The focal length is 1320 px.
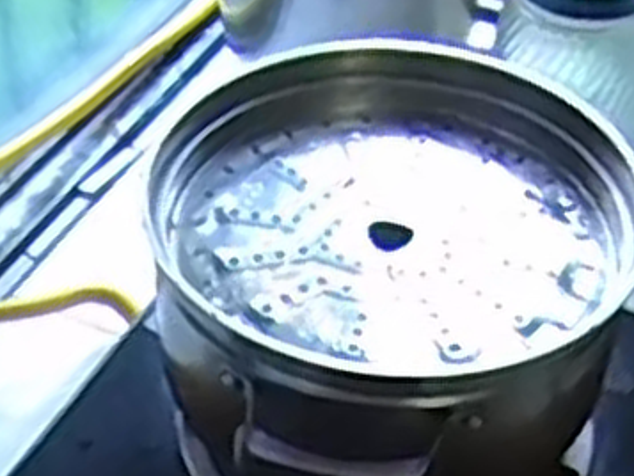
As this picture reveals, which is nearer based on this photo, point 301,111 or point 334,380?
point 334,380

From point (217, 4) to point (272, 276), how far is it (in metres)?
0.523

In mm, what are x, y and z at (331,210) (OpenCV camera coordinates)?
(7, -14, 685)

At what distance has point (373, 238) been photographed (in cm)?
66.7

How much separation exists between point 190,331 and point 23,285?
13.74 inches

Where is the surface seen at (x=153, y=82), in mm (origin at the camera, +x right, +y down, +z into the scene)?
(-135, -129, 1091)

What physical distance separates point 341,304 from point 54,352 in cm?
31.2

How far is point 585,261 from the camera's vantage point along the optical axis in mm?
662

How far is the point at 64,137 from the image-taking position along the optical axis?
1022mm

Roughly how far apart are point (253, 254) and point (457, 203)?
0.369 ft

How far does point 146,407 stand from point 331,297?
17.8 centimetres

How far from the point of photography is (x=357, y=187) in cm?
69.6

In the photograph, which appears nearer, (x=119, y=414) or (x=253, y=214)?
(x=253, y=214)

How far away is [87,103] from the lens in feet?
3.410

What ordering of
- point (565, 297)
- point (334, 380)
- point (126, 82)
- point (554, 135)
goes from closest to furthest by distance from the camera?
point (334, 380), point (565, 297), point (554, 135), point (126, 82)

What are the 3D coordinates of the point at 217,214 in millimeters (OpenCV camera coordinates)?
(-51, -12, 682)

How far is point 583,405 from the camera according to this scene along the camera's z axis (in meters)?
0.693

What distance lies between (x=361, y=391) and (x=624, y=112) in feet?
1.549

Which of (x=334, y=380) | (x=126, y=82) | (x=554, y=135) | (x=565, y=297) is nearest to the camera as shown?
(x=334, y=380)

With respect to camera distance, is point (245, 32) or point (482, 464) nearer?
point (482, 464)

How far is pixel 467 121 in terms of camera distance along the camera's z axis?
2.421 feet

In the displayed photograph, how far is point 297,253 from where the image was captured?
0.661m

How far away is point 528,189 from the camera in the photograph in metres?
0.703
